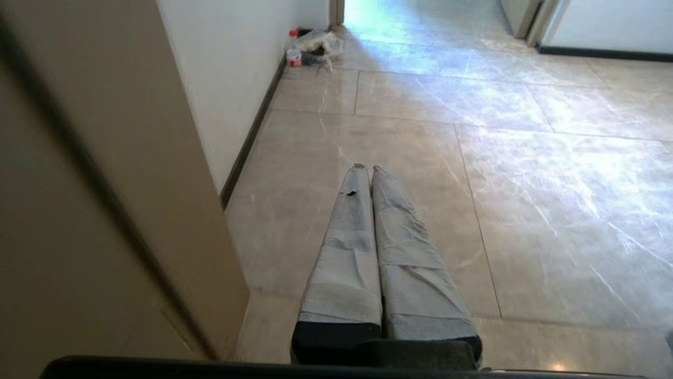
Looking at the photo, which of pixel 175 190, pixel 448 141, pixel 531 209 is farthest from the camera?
pixel 448 141

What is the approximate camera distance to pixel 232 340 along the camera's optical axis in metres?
0.686

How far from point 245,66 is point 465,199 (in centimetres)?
83.9

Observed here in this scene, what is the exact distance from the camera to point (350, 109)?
4.684 feet

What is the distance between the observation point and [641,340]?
77.7 centimetres

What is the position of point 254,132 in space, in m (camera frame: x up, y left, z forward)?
(0.229, 0.304, 1.281)

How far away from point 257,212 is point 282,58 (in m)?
0.931

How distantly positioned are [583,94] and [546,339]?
132.3 cm

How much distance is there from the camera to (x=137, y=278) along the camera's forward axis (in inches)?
12.70

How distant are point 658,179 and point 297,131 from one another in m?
1.293

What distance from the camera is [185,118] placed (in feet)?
1.471

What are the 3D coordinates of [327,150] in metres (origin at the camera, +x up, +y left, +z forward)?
(0.157, 0.029, 1.231)

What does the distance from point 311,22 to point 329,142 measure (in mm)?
1016

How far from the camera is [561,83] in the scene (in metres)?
1.657

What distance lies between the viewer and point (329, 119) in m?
1.373

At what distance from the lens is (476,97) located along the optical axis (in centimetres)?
153.5

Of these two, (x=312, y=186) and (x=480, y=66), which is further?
(x=480, y=66)

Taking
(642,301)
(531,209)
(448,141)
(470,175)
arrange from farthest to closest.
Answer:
(448,141) → (470,175) → (531,209) → (642,301)

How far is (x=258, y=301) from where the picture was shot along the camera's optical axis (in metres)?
0.821

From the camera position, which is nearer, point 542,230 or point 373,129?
point 542,230

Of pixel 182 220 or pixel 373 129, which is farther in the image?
pixel 373 129

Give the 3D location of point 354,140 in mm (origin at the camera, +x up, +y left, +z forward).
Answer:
(201, -68, 1281)

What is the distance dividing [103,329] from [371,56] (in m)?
1.780
